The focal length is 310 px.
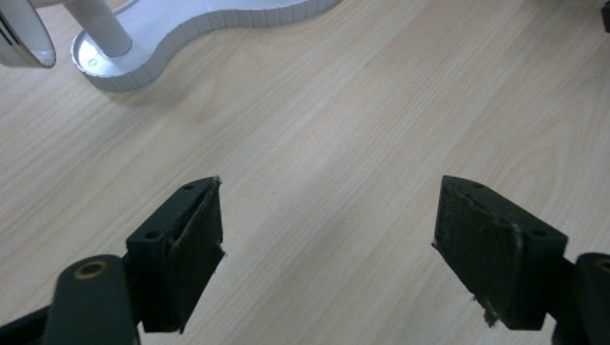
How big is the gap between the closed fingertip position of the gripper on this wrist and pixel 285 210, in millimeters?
73

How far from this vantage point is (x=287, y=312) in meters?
0.162

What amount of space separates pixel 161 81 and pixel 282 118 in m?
0.090

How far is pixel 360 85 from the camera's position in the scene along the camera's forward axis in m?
0.212

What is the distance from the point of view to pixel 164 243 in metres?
0.066

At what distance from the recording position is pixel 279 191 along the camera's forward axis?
18.5 centimetres

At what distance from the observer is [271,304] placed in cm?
16.3

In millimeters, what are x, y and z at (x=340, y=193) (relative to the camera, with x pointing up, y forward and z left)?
(-12, 185, -21)

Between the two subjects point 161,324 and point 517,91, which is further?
point 517,91

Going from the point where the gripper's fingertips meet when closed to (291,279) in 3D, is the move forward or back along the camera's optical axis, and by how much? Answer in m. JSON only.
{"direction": "forward", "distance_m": 0.054}

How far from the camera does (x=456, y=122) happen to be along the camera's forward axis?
202 millimetres

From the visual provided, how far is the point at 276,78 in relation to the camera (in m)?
0.215

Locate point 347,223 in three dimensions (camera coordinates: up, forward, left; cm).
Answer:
(-2.9, 17.8, -2.4)

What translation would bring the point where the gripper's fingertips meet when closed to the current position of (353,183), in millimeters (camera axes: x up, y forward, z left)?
(1, 74, -19)

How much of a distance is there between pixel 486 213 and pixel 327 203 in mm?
113

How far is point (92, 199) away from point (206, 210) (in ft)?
0.458

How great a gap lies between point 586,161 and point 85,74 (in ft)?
1.061

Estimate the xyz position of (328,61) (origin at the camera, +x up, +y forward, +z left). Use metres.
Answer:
(0.079, 0.220, -0.017)

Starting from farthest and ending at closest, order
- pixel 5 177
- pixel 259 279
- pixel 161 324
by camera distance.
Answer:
pixel 5 177, pixel 259 279, pixel 161 324

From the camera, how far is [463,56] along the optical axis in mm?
221

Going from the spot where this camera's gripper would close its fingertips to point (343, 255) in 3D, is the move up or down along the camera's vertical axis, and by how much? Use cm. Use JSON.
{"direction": "down", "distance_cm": 3.8}

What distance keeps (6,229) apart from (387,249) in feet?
0.713

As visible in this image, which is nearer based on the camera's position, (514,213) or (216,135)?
(514,213)

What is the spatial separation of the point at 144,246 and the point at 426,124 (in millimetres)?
183

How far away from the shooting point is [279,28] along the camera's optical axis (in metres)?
0.231

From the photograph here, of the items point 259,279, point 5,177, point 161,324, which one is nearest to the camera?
point 161,324
